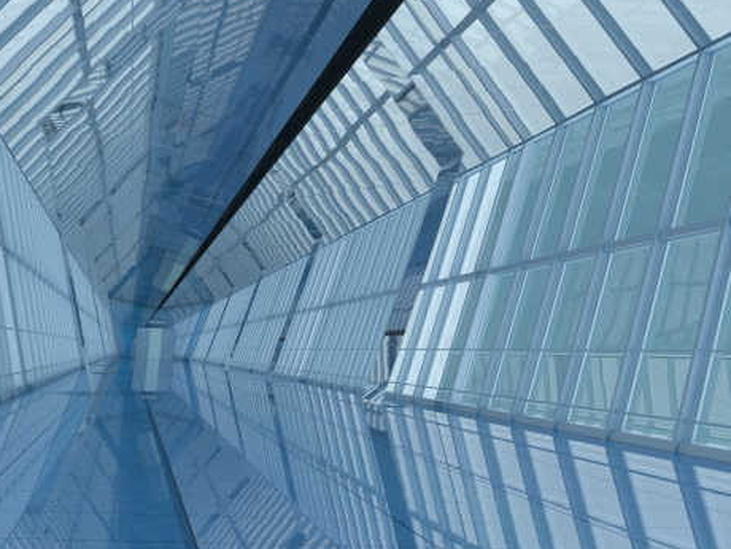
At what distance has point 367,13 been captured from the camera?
1214 centimetres

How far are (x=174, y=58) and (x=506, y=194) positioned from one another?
2744 centimetres

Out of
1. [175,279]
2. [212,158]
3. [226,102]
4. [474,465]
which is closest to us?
[474,465]

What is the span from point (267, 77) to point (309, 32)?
2.52 metres

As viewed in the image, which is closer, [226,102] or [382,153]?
[226,102]

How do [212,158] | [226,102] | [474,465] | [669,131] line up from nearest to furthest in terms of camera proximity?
[474,465] < [226,102] < [212,158] < [669,131]

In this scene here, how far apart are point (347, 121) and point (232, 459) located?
8.24 metres

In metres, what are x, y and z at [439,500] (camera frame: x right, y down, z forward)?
(0.42, 1.19, 8.22)

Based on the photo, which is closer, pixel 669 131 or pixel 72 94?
pixel 72 94

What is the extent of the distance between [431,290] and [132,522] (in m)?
18.0

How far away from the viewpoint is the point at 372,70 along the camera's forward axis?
1443 cm

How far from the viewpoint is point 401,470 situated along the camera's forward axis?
10291 mm

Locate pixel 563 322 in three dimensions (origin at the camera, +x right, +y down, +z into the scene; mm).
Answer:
(4938, 1062, 35329)

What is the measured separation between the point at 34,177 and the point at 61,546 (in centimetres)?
1843

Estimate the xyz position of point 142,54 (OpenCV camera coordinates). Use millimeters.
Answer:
(-2612, -2495, 15715)

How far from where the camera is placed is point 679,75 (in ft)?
124

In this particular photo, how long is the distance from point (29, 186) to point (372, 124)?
735cm

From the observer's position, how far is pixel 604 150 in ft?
124

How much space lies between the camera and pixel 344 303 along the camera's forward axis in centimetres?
4080

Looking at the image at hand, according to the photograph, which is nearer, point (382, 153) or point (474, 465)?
point (474, 465)

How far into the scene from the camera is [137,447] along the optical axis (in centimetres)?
1138

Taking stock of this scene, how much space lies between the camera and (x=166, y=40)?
48.0ft

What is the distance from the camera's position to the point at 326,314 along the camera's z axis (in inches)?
1725
